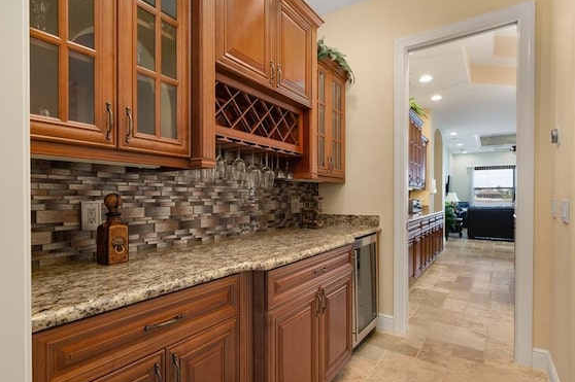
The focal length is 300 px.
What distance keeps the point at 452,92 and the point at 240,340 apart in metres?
5.10

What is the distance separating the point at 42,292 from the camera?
0.86 meters

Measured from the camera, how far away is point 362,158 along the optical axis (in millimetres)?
2804

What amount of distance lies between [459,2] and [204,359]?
9.75ft

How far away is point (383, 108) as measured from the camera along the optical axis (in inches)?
106

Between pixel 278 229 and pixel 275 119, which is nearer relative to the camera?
pixel 275 119

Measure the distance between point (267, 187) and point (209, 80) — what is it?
106 centimetres

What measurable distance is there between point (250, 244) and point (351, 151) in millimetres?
1506

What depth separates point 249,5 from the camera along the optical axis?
5.63 feet

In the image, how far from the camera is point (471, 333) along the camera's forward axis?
262 centimetres

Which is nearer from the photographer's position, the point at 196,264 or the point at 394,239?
the point at 196,264

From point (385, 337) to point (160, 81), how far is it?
8.30 ft

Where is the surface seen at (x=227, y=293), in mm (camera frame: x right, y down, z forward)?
(-245, 420, 1216)

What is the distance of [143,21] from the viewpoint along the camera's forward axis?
125 centimetres

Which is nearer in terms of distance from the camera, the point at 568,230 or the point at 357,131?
the point at 568,230

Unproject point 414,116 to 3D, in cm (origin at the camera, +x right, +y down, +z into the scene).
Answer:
(191, -111, 459)

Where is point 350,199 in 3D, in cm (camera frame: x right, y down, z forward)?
(60, 8, 285)

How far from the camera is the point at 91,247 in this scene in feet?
4.42

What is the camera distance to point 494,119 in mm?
6830

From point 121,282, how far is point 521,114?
2611 millimetres

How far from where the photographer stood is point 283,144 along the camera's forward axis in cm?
208

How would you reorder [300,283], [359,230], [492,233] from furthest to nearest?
1. [492,233]
2. [359,230]
3. [300,283]

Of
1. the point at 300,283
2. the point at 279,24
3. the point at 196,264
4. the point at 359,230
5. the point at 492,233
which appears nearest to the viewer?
the point at 196,264
